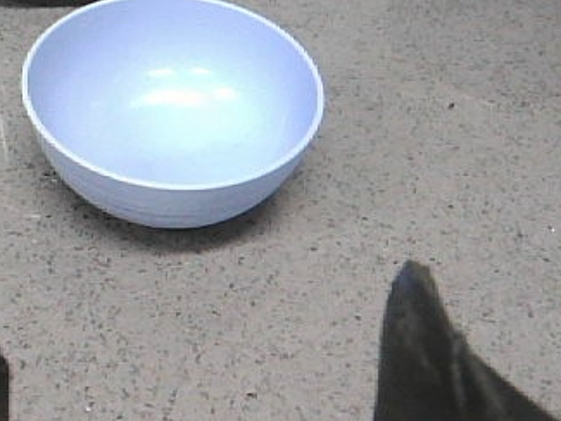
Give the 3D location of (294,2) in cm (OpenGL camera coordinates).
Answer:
(0.8, 12.9, -52.3)

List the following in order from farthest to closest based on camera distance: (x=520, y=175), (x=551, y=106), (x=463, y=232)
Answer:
(x=551, y=106), (x=520, y=175), (x=463, y=232)

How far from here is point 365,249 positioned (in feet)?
1.298

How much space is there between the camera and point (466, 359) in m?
0.097

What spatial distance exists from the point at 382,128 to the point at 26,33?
0.674 feet

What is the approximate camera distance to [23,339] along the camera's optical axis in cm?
33.6

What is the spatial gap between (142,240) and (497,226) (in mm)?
170

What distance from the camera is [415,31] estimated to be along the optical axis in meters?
0.518

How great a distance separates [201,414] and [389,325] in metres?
0.225

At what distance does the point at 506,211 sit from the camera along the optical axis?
425 millimetres

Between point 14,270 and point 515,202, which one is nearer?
point 14,270

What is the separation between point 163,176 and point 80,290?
0.073m

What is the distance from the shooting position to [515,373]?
1.187 ft

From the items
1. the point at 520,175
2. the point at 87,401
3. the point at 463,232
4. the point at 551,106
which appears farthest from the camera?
the point at 551,106

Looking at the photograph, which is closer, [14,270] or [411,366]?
[411,366]

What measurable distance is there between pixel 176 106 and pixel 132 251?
8.9 cm

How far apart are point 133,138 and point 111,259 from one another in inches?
2.77

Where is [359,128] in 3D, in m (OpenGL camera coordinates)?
(0.042, 0.044, -0.452)

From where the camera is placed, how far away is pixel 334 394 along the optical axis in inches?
13.46

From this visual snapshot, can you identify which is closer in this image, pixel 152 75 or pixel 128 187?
pixel 128 187

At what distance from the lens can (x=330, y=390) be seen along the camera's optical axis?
13.50 inches

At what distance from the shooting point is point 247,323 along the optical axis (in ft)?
1.175

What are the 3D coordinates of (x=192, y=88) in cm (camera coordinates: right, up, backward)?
(-4.5, 6.2, -42.8)
